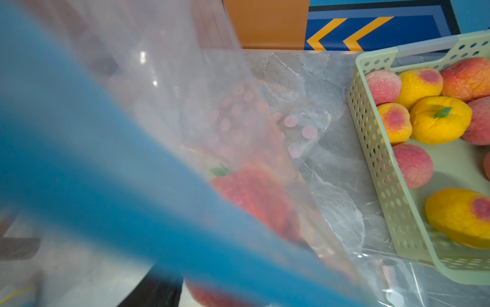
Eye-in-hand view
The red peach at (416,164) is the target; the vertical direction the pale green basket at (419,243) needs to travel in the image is up.
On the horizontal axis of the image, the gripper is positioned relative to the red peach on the left.
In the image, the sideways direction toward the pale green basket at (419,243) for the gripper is right.
